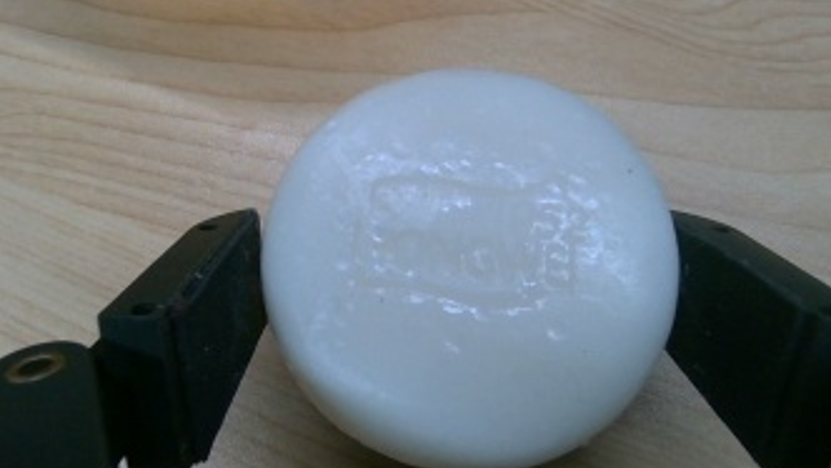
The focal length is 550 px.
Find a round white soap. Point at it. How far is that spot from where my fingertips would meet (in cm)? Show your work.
Where the fingertips would meet: pixel (452, 254), depth ≈ 11.2 cm
Round white soap: pixel (474, 264), depth ≈ 7.3 cm
Ahead = object depth − fingertip depth = 7.3 − 11.2 = -3.9 cm
Right of the fingertips ≈ 0.0 cm
Down from the fingertips ≈ -0.1 cm
Distance = √(ahead² + right² + down²) = √((-3.9)² + 0.0² + (-0.1)²) = 3.9 cm
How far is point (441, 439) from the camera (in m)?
0.068
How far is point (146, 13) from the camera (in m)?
0.140
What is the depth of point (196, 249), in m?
0.077
